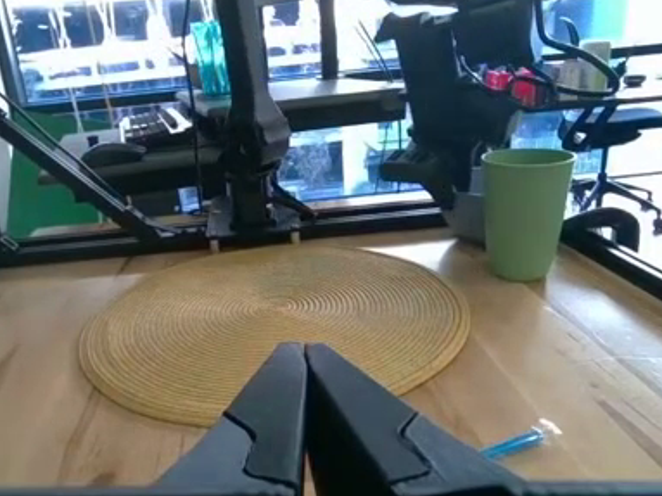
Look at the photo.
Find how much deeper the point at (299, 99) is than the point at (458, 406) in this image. 71.1 cm
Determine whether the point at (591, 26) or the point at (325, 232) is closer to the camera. The point at (325, 232)
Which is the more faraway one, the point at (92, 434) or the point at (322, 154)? The point at (322, 154)
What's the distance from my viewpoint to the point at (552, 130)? 308.9 cm
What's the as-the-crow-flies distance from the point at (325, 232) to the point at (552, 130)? 265.8 cm
